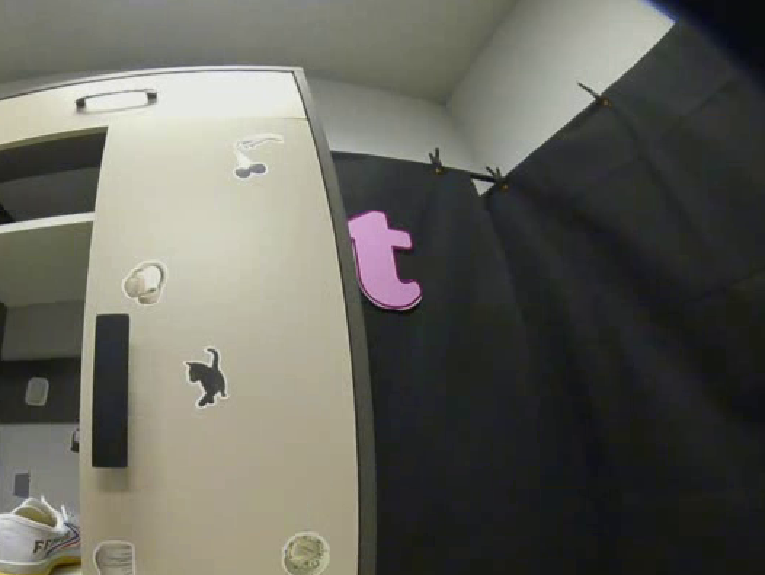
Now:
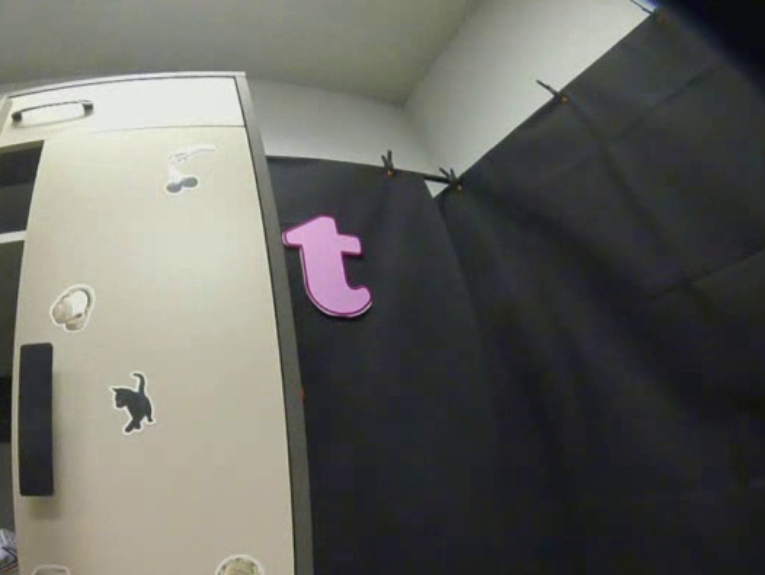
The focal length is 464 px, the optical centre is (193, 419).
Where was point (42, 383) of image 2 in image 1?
[118, 355]
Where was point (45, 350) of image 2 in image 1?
[122, 321]
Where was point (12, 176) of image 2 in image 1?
[77, 160]
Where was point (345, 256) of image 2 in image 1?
[396, 251]
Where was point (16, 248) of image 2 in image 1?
[84, 228]
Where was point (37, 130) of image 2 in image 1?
[101, 116]
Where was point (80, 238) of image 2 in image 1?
[151, 218]
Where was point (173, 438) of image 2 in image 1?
[244, 414]
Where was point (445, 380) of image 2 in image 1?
[493, 376]
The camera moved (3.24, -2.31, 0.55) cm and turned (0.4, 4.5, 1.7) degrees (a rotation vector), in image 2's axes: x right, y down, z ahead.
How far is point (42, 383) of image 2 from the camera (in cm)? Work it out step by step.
In image 1: (118, 355)
Lens distortion: too large to triangulate
Depth ≈ 39.6 cm
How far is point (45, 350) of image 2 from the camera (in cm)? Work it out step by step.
In image 1: (122, 321)
Lens distortion: too large to triangulate
Depth ≈ 39.8 cm
